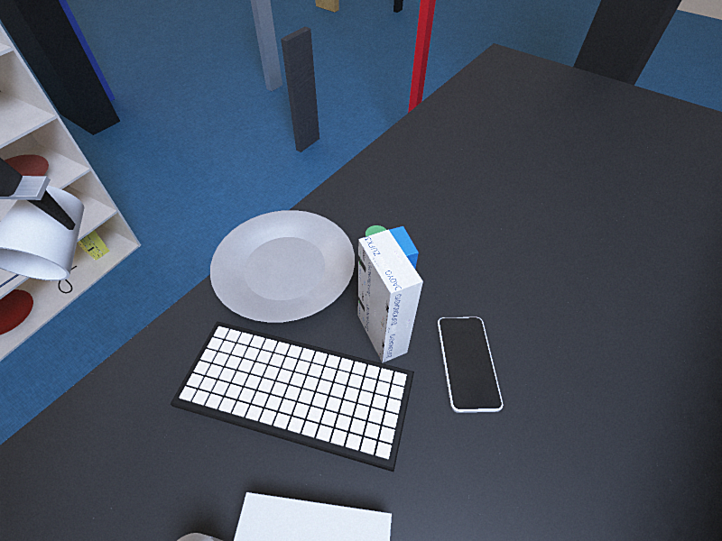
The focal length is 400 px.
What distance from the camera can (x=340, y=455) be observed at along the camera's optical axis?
19.71 inches

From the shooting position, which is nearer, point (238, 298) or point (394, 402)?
point (394, 402)

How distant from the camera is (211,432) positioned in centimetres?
52.1

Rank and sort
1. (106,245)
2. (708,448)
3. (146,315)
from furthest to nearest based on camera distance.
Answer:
(106,245)
(146,315)
(708,448)

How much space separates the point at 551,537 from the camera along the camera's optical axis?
45.5 cm

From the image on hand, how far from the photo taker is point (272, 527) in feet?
1.380

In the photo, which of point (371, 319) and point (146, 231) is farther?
point (146, 231)

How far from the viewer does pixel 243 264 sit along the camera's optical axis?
68.3 cm

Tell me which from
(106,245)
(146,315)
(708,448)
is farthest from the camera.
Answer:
(106,245)

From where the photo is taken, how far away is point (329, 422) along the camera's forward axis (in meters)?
0.514

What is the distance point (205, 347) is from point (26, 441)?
0.776 ft

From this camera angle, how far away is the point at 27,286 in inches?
62.61

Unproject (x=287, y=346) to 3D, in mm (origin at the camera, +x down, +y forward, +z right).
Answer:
(109, 578, -105)

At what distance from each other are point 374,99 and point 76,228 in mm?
2285

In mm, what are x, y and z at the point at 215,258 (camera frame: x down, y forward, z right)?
(-20, 671, -241)

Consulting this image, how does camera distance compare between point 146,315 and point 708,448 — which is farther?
point 146,315

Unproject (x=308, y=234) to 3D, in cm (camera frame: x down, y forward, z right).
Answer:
(-6.4, 72.3, -9.4)

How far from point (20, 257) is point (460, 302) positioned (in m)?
0.576

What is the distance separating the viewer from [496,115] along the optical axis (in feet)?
3.200

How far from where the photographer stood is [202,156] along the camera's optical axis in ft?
6.932

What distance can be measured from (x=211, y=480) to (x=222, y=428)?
0.060 metres

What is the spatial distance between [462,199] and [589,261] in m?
0.250

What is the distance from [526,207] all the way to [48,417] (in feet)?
2.733
